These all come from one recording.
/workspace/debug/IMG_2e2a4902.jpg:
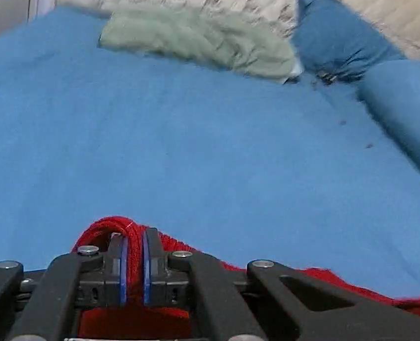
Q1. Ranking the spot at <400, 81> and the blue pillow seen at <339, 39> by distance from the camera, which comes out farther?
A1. The blue pillow seen at <339, 39> is further.

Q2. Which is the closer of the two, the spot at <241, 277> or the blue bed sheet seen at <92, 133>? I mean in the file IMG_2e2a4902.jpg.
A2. The spot at <241, 277> is closest.

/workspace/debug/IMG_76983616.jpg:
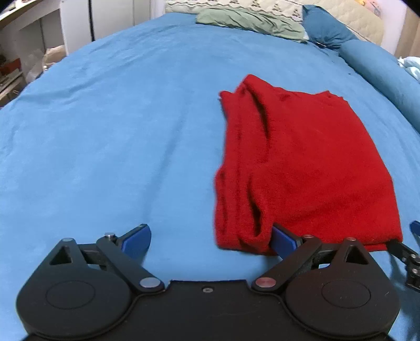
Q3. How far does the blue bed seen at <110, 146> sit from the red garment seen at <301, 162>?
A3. approx 0.198 metres

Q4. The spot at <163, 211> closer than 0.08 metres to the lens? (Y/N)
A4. N.

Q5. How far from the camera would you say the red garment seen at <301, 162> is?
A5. It's roughly 0.171 metres from the lens.

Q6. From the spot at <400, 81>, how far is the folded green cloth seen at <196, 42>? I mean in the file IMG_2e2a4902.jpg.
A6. It comes to 0.684 metres.

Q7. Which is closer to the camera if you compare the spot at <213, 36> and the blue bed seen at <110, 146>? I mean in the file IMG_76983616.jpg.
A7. Pretty sure it's the blue bed seen at <110, 146>.

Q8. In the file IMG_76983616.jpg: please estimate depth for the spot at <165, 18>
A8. Depth: 0.875 metres.

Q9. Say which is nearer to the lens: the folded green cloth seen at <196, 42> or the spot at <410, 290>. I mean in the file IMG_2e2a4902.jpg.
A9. The spot at <410, 290>, I think.

